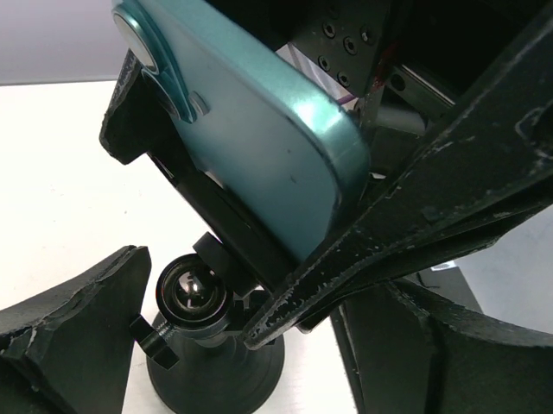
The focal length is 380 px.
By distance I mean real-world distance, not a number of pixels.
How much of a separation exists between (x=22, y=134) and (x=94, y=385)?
0.426m

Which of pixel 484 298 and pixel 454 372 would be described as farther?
pixel 484 298

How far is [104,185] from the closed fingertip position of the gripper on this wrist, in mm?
297

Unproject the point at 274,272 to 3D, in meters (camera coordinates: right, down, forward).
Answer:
(-0.001, 0.019, 0.112)

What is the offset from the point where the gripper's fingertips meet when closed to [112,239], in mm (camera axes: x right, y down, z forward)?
(-147, 12, 205)

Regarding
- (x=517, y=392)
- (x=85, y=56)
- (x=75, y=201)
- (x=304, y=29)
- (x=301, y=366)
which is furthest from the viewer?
(x=85, y=56)

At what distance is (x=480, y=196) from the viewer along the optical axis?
6.2cm

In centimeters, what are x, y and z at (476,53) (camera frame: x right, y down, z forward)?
(5.0, -3.9, 9.7)

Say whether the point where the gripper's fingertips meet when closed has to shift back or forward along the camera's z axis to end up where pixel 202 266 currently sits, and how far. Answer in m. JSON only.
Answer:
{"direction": "back", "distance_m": 0.023}

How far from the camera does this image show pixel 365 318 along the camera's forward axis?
0.114 m

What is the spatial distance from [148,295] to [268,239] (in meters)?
0.253

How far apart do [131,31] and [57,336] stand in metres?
0.066

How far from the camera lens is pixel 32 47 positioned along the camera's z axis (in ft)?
1.511

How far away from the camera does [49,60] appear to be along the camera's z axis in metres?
0.479

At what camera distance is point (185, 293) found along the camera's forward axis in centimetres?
12.1

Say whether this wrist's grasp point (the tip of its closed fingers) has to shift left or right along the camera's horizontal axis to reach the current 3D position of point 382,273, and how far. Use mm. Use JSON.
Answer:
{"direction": "right", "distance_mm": 36}

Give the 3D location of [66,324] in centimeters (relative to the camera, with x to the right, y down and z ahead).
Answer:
(-4.4, 2.5, 7.6)

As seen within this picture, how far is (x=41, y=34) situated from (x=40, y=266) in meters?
0.313

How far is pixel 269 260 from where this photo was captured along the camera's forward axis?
0.113 m

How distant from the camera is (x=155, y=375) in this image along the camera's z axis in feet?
0.913

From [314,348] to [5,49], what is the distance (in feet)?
1.695

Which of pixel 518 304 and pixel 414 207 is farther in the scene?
pixel 518 304

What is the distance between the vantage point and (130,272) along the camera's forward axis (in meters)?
0.117

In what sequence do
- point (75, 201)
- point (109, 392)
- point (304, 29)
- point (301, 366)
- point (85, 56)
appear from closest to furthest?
point (109, 392) → point (304, 29) → point (301, 366) → point (75, 201) → point (85, 56)

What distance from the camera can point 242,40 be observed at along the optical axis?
0.067m

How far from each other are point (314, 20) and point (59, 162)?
0.373 m

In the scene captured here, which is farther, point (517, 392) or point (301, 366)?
point (301, 366)
